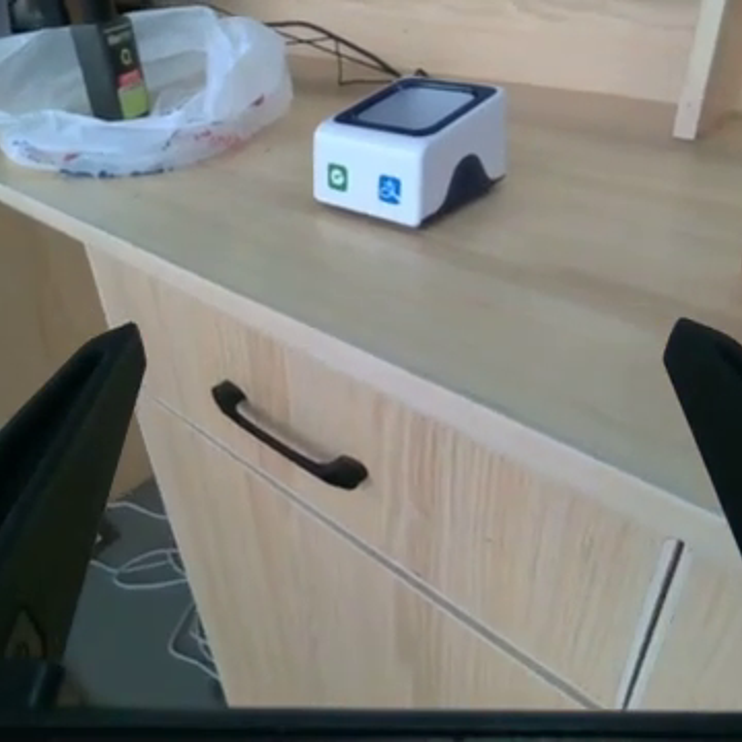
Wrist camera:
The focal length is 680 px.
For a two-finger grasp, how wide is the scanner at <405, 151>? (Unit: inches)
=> 5.3 inches
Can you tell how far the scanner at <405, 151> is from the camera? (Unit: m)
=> 0.418 meters
